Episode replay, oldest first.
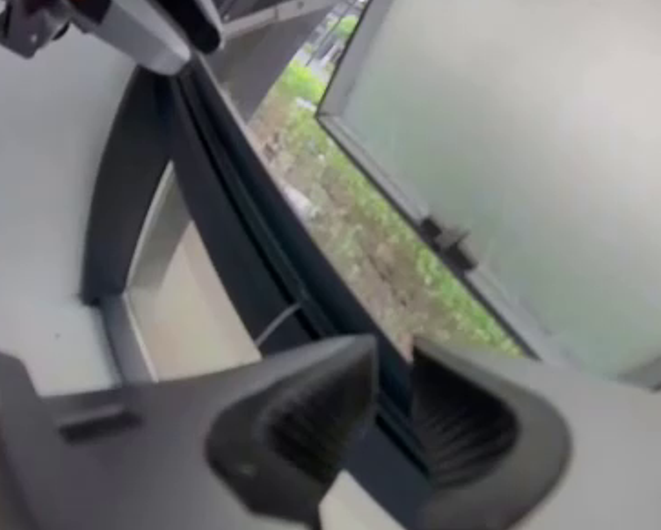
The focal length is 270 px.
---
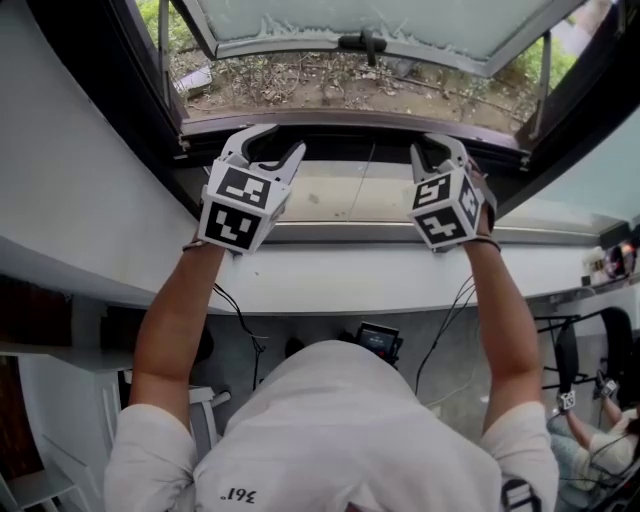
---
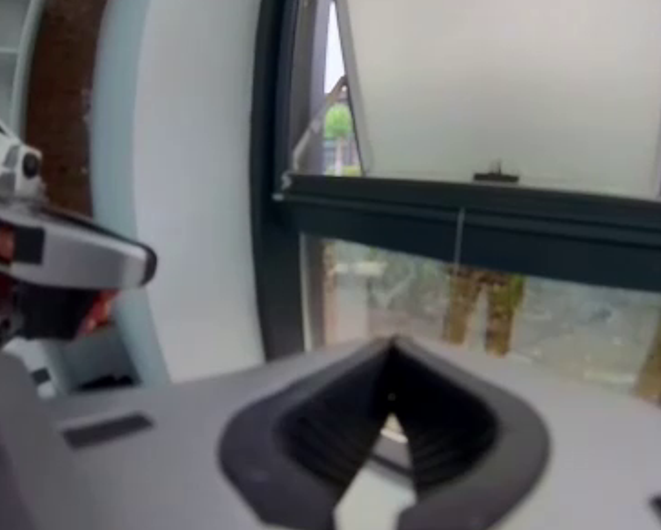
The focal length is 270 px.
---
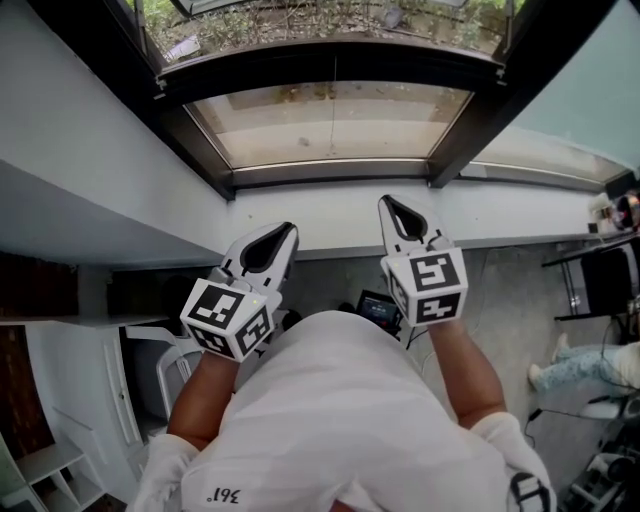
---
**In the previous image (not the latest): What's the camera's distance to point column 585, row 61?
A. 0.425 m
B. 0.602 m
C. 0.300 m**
C.

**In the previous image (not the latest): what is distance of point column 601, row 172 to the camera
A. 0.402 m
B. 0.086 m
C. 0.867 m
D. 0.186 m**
A.

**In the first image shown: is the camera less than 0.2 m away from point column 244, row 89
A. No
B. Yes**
A.

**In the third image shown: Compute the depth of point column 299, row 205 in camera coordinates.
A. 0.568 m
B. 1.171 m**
A.

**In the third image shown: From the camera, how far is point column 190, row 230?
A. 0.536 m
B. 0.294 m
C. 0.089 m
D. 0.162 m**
A.

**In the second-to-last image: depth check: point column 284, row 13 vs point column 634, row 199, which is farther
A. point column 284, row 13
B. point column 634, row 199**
A.

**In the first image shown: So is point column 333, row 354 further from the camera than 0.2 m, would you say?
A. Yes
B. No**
B.

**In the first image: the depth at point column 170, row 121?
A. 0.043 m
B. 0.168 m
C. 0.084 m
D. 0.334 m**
D.

